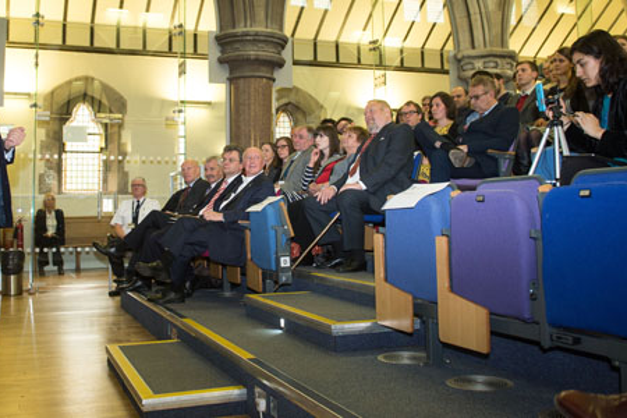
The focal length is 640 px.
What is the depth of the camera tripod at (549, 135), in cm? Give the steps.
Edges: (555, 103), (533, 175)
Actual span: about 30.2 cm
Apparent span = sqrt((555 - 533)^2 + (175 - 103)^2) = 75 px
Depth = focal length * actual span / apparent span = 640 * 30.2 / 75 = 257.7 cm
